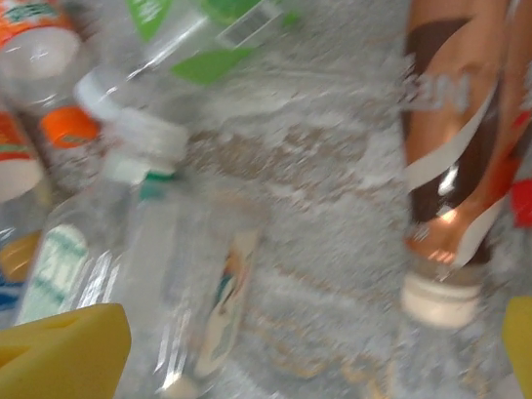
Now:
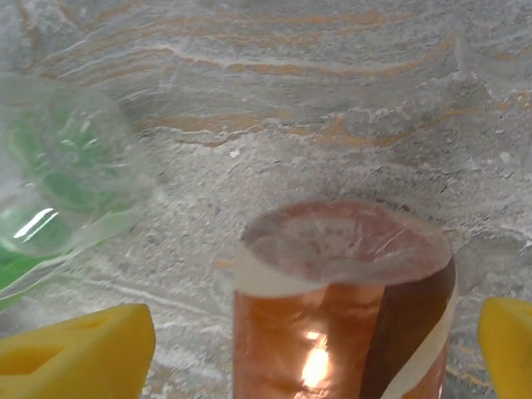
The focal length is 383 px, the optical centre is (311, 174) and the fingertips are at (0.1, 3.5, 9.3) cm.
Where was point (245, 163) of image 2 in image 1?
out of view
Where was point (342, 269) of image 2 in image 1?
out of view
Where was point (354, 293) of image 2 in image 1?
out of view
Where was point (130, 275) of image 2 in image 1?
[296, 61]
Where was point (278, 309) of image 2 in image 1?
out of view
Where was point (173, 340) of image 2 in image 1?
[326, 106]
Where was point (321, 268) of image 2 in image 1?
out of view
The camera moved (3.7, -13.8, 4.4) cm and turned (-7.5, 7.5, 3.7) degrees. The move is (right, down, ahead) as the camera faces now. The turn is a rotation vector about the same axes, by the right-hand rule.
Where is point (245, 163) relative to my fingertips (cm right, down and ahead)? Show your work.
Match in image 1: out of view, so can't triangulate
Depth ≈ 15.0 cm
Right of the camera = (x - centre x) × depth / focal length = (245 - 311) × 15.0 / 383 = -2.6 cm
Down from the camera = (y - centre y) × depth / focal length = (163 - 174) × 15.0 / 383 = -0.4 cm
Offset = (right, down, depth) - fingertips = (-2.6, -0.4, 15.0) - (0.1, 3.5, 9.3) = (-2.7, -3.9, 5.7) cm
Would the fingertips close on that exact spot? no
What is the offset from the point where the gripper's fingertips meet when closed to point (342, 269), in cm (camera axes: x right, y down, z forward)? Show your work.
Match in image 1: out of view, so can't triangulate
Depth ≈ 8.6 cm
Right of the camera = (x - centre x) × depth / focal length = (342 - 311) × 8.6 / 383 = 0.7 cm
Down from the camera = (y - centre y) × depth / focal length = (269 - 174) × 8.6 / 383 = 2.1 cm
Offset = (right, down, depth) - fingertips = (0.7, 2.1, 8.6) - (0.1, 3.5, 9.3) = (0.6, -1.4, -0.7) cm
Would the fingertips close on that exact spot? maybe
